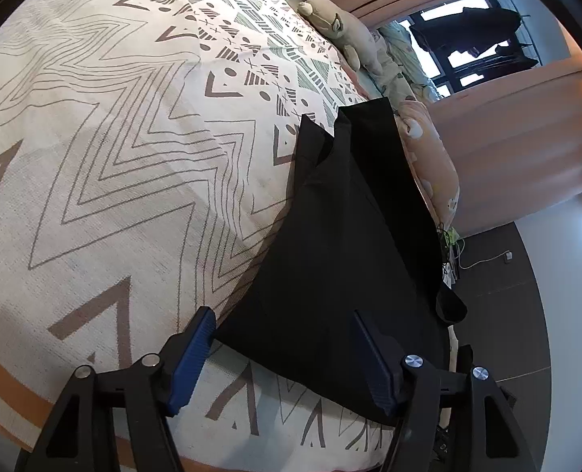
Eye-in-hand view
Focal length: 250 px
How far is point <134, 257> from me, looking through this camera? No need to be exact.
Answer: around 9 centimetres
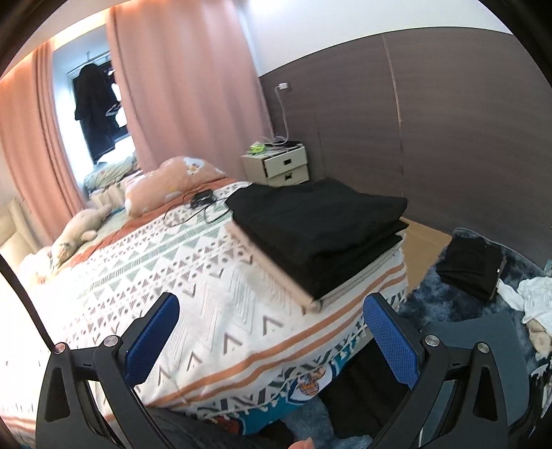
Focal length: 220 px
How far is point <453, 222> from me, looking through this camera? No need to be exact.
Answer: around 106 centimetres
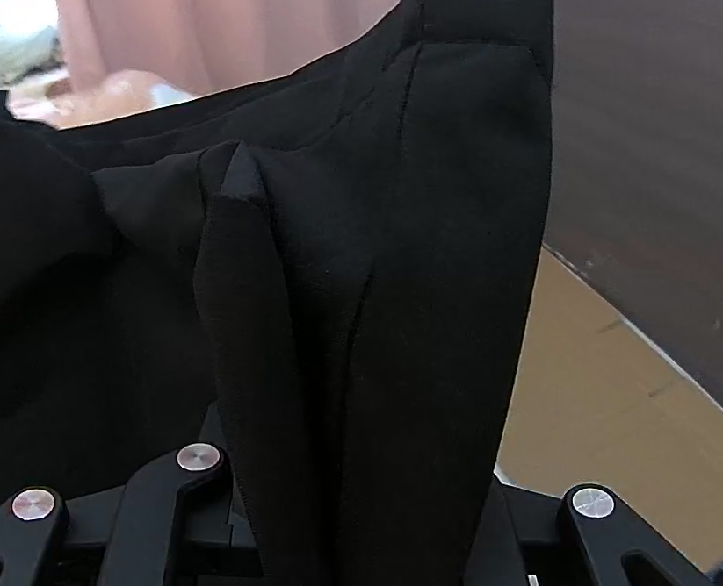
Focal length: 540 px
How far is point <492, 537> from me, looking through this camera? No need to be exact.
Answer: around 8 centimetres
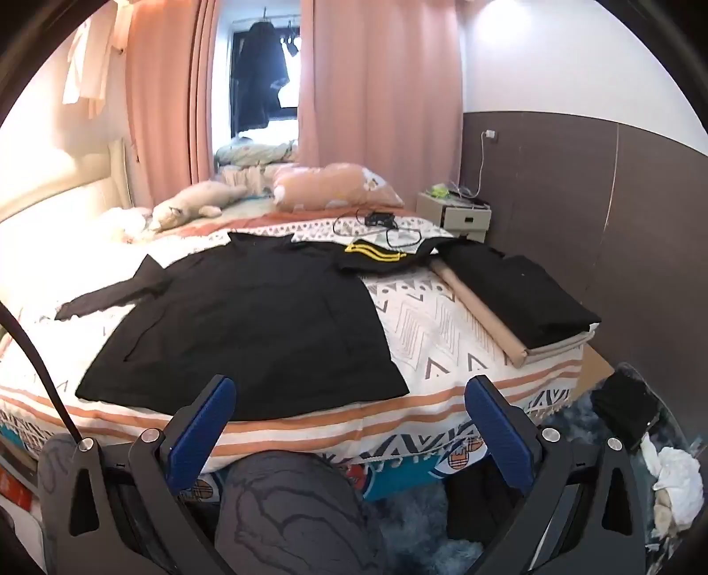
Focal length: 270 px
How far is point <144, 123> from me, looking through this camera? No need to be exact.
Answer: around 126 centimetres
